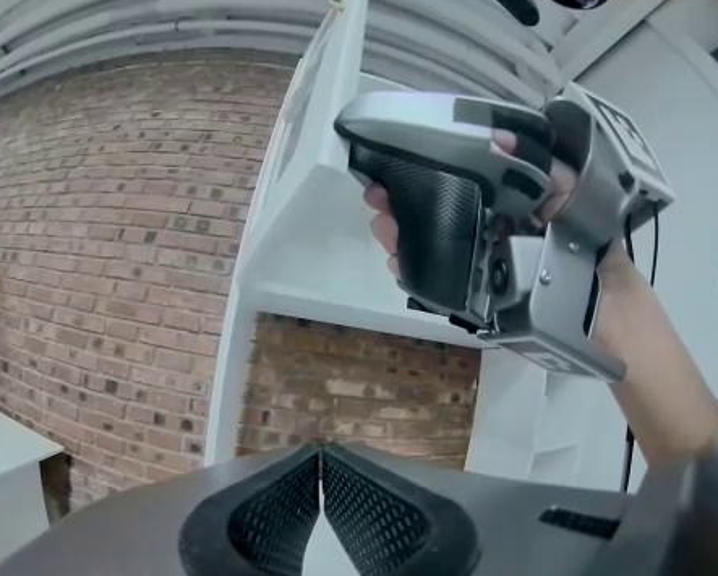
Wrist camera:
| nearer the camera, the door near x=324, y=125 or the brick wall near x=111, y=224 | door |
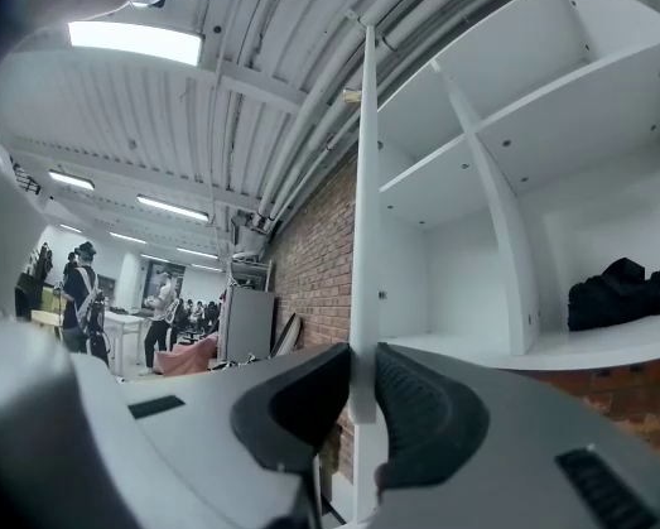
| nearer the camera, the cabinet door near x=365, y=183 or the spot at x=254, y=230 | cabinet door near x=365, y=183 |
